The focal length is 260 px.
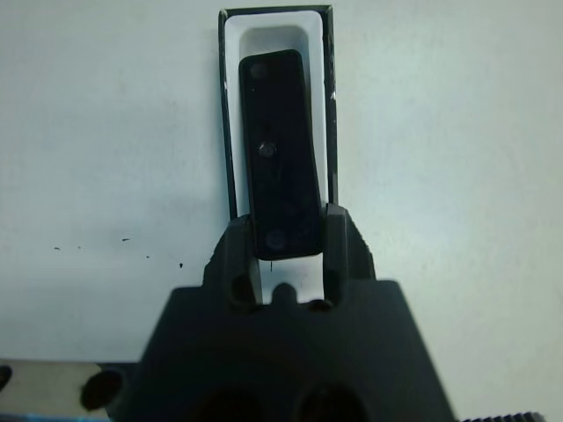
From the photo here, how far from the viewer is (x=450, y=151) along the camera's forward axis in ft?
0.486

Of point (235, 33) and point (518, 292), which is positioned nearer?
point (235, 33)

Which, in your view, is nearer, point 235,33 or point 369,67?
point 235,33

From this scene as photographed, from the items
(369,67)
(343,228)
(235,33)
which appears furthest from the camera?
(369,67)

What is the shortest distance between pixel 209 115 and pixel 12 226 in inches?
4.95

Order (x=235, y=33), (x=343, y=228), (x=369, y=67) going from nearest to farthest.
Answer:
1. (x=343, y=228)
2. (x=235, y=33)
3. (x=369, y=67)

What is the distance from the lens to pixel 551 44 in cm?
14.5

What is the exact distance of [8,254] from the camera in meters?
0.141

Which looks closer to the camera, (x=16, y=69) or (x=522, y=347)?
(x=16, y=69)

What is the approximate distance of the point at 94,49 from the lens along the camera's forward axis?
13.6 centimetres

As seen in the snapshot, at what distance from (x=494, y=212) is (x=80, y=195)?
234 millimetres

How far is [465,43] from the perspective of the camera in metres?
0.144

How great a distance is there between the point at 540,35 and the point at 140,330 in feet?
0.948

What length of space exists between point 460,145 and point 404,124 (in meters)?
0.035

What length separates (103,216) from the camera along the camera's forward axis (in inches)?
5.60

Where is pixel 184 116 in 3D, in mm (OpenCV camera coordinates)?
(-57, -59, 140)

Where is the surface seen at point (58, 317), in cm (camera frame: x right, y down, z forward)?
(-13.1, 5.2, 14.5)

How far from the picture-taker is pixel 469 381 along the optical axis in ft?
0.521

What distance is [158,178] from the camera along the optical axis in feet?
0.466

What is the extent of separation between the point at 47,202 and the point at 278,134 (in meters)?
0.133

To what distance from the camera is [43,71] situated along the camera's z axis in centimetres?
13.5

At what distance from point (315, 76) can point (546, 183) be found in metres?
0.151

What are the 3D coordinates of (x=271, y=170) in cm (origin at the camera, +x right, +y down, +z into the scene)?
(-0.9, -2.5, 11.6)
